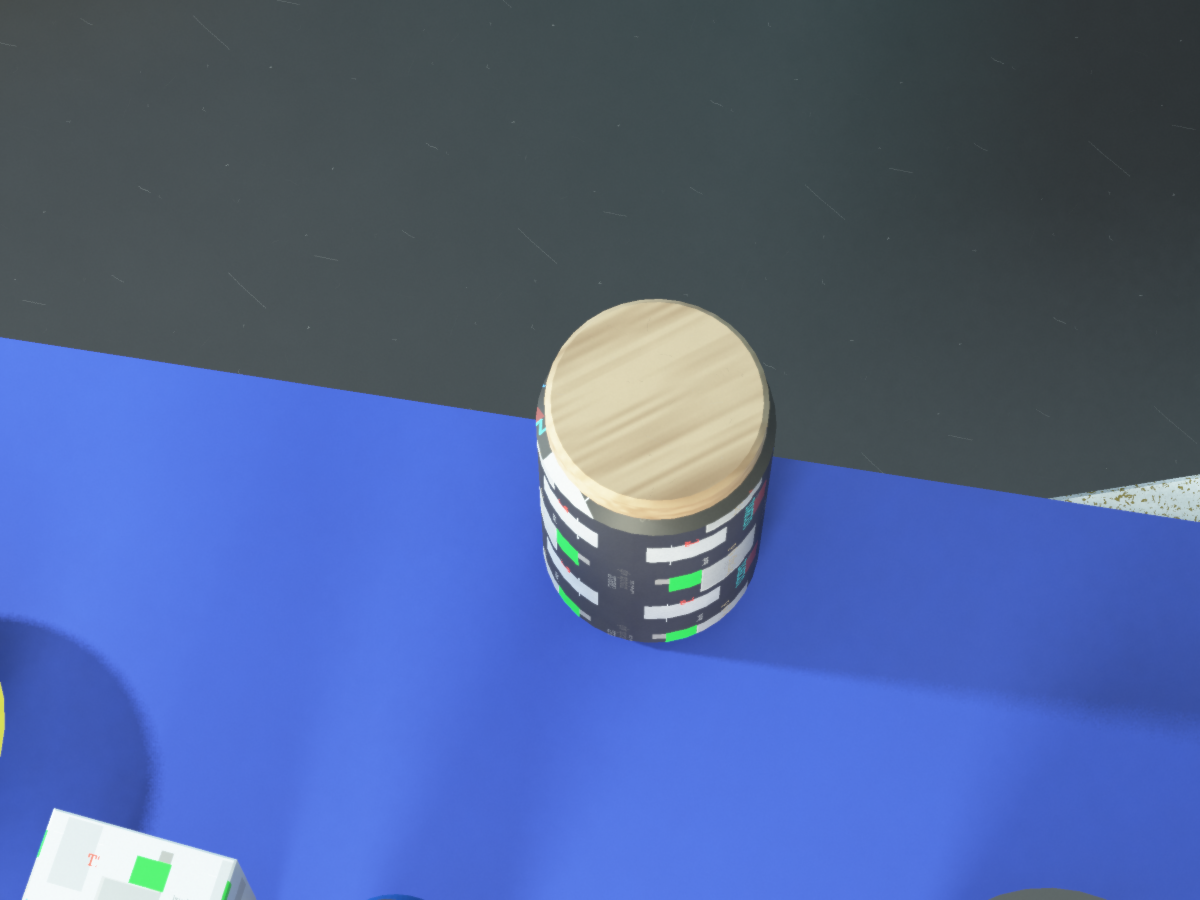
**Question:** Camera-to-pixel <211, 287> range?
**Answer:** I'd say 200.3 centimeters.

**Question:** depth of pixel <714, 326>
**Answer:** Around 103.4 centimeters.

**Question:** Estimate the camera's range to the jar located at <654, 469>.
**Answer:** Approximately 101.6 centimeters.

